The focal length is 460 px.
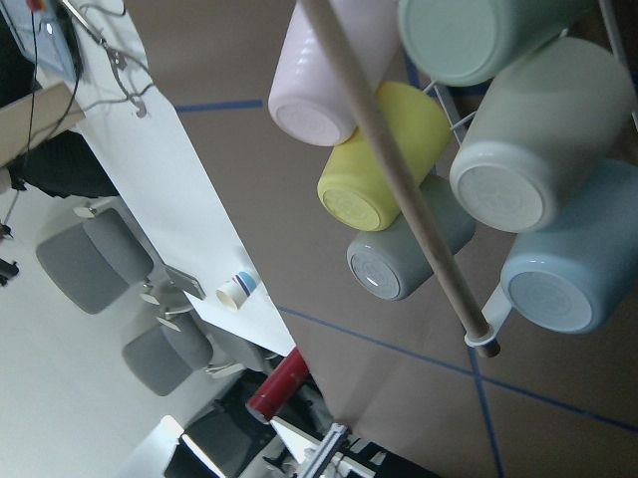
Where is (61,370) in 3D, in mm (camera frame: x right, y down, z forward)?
(-1372, 688, 2459)

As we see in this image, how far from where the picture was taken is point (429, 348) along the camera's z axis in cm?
65.6

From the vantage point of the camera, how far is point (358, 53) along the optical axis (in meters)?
0.278

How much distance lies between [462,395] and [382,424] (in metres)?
0.307

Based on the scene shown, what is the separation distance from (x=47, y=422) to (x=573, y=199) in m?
2.835

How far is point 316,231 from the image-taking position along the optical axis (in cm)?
64.7

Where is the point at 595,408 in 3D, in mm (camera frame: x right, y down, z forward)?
(314, 190, 525)

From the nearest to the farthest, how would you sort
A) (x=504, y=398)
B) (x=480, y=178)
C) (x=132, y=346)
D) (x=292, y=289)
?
(x=480, y=178)
(x=504, y=398)
(x=292, y=289)
(x=132, y=346)

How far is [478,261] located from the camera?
49.3 centimetres

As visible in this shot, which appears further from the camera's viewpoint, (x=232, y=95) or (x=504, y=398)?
(x=504, y=398)

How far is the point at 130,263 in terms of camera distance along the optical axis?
239.5 cm

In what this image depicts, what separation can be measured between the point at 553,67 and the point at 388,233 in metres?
0.142

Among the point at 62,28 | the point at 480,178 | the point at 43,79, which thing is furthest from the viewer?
the point at 43,79

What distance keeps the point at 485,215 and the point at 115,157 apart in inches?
44.92

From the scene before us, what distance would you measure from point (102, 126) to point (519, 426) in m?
1.082

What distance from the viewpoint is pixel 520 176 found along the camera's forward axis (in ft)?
0.705

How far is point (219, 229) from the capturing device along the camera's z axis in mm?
1081

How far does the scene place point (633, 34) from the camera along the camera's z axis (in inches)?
11.45

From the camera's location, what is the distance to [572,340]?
1.581 feet

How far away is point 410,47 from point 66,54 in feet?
3.179

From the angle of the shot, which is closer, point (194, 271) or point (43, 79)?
point (43, 79)

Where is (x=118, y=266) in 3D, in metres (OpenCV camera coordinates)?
(-1.038, 0.127, 2.391)

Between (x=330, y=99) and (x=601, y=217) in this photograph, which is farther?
(x=330, y=99)
